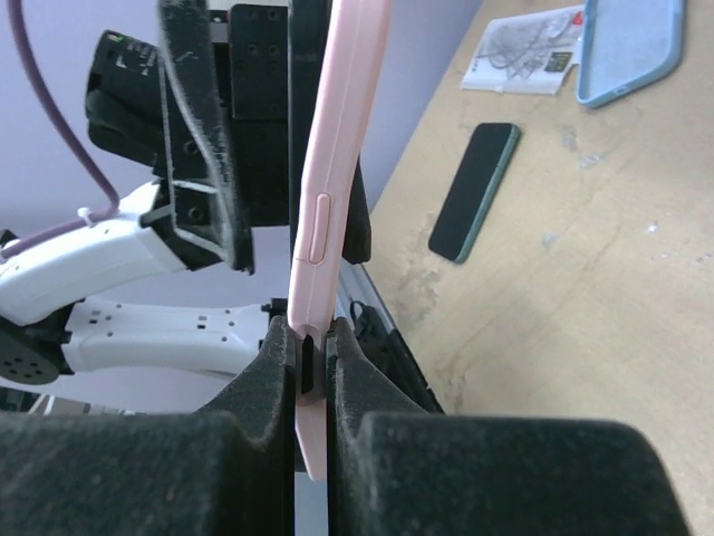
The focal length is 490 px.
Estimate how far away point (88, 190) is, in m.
0.687
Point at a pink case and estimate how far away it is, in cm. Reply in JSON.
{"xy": [356, 41], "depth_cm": 9.2}
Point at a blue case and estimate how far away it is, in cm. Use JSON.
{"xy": [633, 34], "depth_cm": 37.1}
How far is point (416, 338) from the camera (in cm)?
52.9
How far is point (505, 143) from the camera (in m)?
0.466
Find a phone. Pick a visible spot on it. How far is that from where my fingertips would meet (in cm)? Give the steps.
Where the fingertips would meet: pixel (312, 325), depth ≈ 15.0 cm
Phone: pixel (494, 139), depth ≈ 48.7 cm
Ahead = object depth - fingertip depth = 48.7 - 15.0 = 33.7 cm
Right of the fingertips ≈ 18.0 cm
Down from the fingertips ≈ -15.3 cm
Total distance = sqrt(ahead^2 + right^2 + down^2) = sqrt(33.7^2 + 18.0^2 + (-15.3)^2) = 41.2 cm
